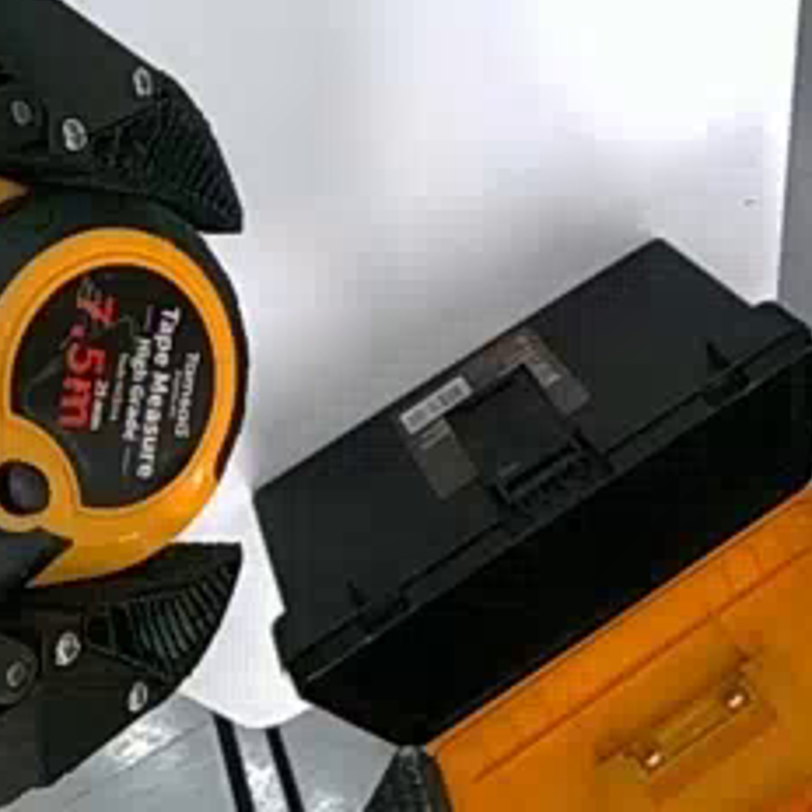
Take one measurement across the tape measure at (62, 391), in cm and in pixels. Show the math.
Actual size ≈ 7.0 cm
Edge pixels: (44, 192), (79, 579)
Apparent size = √((79 − 44)² + (579 − 192)²) = 389 px
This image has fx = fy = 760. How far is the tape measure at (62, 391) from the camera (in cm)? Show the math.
Distance = focal length × actual size ÷ apparent size = 760 × 7.0 ÷ 389 = 13.7 cm
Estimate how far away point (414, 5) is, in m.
0.353
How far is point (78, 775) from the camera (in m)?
1.967
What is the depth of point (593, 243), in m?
0.509
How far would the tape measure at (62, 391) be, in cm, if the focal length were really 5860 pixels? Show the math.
Distance = focal length × actual size ÷ apparent size = 5860 × 7.0 ÷ 389 = 105.4 cm
